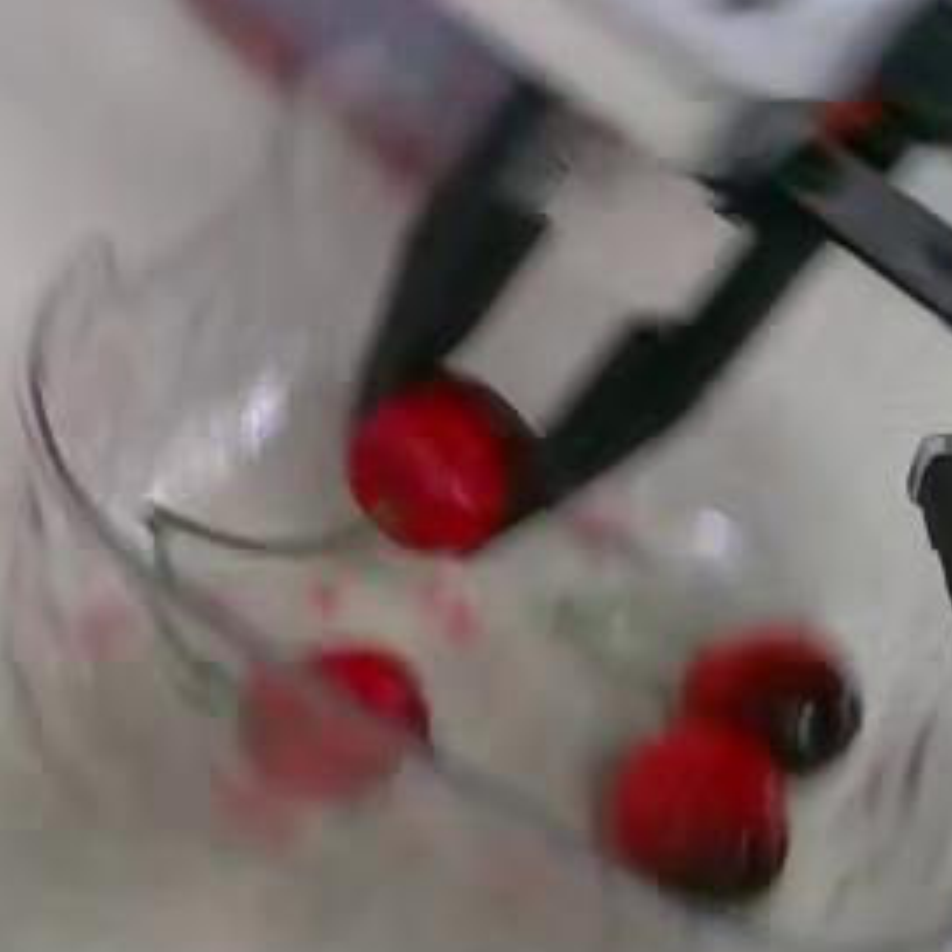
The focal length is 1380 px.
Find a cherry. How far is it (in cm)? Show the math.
Pixel: (768, 680)
Edges: (700, 649), (855, 729)
Span in pixels = √((855 - 700)² + (729 - 649)²) = 174 px
True span ≈ 3.0 cm
Distance from the camera = focal length × true span / span in pixels = 1380 × 3.0 / 174 = 23.8 cm
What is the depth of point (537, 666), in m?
0.24
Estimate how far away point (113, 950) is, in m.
0.19
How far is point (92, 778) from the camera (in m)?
0.21
